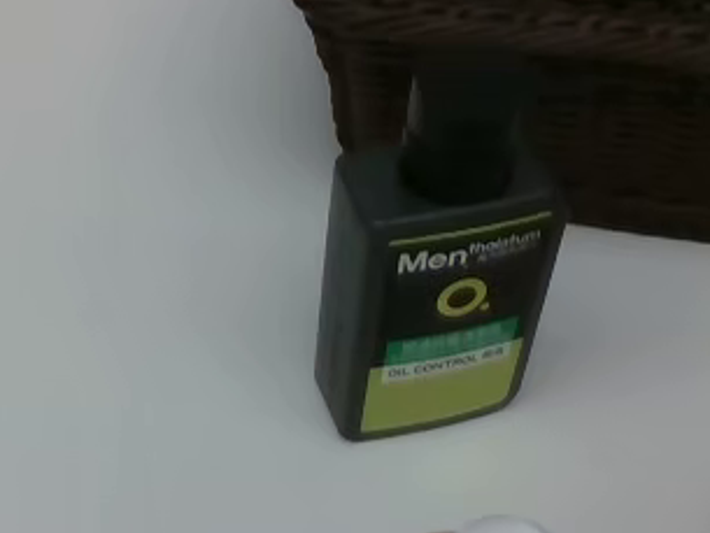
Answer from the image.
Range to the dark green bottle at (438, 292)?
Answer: That's 481 mm.
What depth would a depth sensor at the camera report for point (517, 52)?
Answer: That's 517 mm.
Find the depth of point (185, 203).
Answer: The depth is 611 mm.
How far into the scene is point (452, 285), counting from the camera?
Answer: It's 480 mm away.
